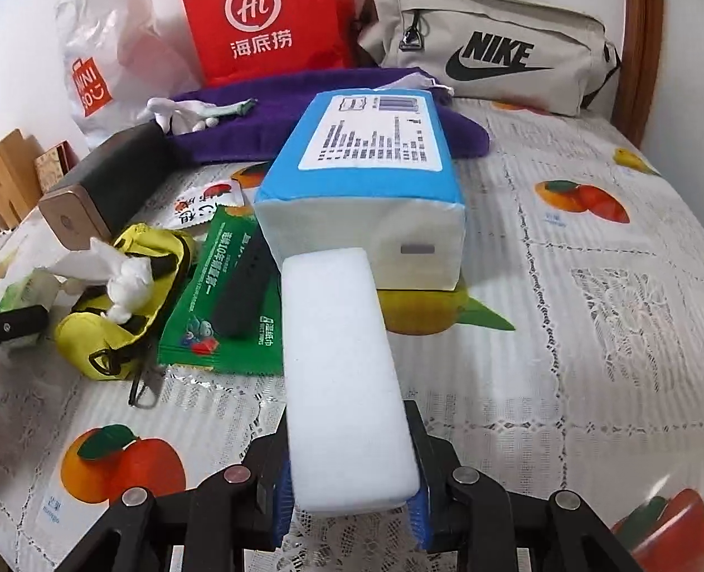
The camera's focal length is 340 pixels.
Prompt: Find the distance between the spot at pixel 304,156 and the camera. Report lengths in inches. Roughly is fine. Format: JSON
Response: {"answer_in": 6}

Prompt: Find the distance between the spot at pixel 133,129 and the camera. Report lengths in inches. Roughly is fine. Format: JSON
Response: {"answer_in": 10}

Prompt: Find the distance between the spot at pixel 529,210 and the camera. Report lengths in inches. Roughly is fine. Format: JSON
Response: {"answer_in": 8}

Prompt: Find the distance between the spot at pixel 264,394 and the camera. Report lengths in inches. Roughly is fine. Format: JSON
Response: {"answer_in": 5}

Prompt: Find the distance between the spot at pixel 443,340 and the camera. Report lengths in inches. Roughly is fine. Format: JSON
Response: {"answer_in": 6}

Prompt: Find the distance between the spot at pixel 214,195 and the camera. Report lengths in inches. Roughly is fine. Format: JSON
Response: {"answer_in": 10}

